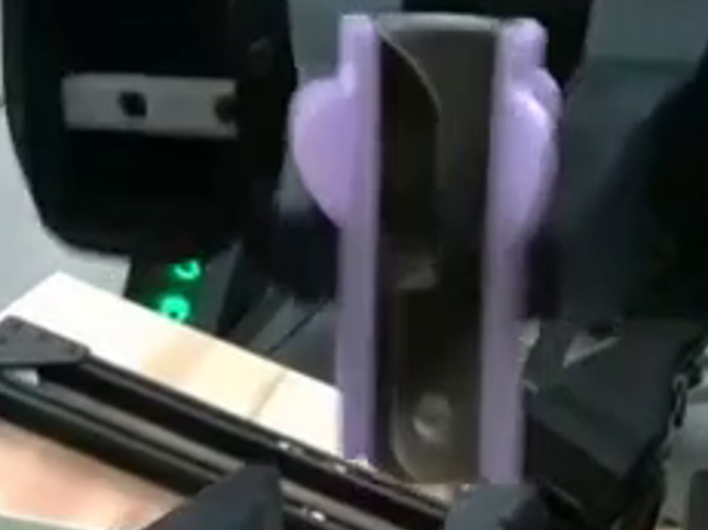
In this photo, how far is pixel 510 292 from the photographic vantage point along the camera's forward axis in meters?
0.108

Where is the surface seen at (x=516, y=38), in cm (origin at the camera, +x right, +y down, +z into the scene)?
(1.7, -2.3, 10.4)

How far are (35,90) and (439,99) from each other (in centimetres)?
11.8

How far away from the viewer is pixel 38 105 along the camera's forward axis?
200 millimetres

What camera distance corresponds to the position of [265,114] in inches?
7.00

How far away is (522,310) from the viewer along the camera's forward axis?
108 millimetres

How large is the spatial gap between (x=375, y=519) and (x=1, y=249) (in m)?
2.131

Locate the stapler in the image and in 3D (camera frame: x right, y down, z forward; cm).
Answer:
(433, 228), at (0.9, -0.4, 10.8)

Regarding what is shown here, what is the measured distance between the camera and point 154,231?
20.9cm

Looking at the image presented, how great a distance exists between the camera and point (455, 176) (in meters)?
0.106

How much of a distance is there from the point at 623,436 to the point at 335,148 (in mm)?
446

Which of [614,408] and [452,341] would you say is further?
[614,408]

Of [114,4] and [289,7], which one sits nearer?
[289,7]

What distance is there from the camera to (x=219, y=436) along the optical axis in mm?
648

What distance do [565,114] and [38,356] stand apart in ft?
1.892

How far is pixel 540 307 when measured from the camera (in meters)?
0.109

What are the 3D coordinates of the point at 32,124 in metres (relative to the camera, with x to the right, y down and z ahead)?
(-0.063, -0.027, 0.201)

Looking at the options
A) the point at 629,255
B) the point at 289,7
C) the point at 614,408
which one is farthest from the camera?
the point at 614,408
